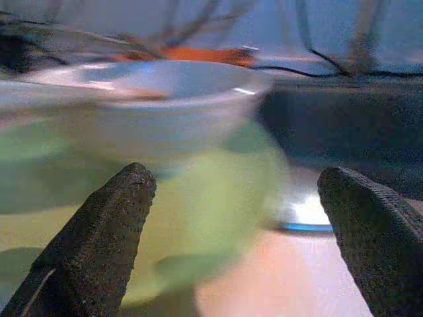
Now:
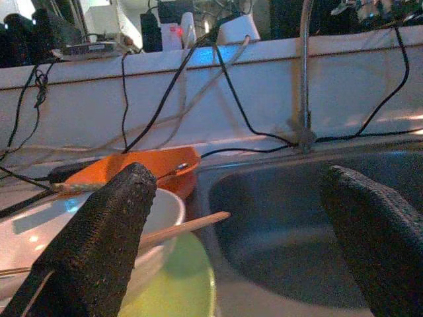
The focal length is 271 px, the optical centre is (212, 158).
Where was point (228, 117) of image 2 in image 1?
[283, 30]
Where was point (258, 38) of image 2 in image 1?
out of view
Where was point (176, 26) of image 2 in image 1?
out of view
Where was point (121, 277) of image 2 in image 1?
on the gripper
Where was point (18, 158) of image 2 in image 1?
[58, 41]
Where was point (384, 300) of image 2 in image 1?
on the gripper
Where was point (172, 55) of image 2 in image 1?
out of view
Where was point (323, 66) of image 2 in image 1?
out of view
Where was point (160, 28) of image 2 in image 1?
out of view
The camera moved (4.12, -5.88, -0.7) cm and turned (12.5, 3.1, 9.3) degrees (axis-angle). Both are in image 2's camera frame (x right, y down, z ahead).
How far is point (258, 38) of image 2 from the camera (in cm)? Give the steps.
Same point in image 1: out of view, so can't triangulate
Depth by eye ≈ 50.8 cm
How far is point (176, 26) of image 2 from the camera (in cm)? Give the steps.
Same point in image 1: out of view, so can't triangulate
Depth by eye ≈ 55.5 cm
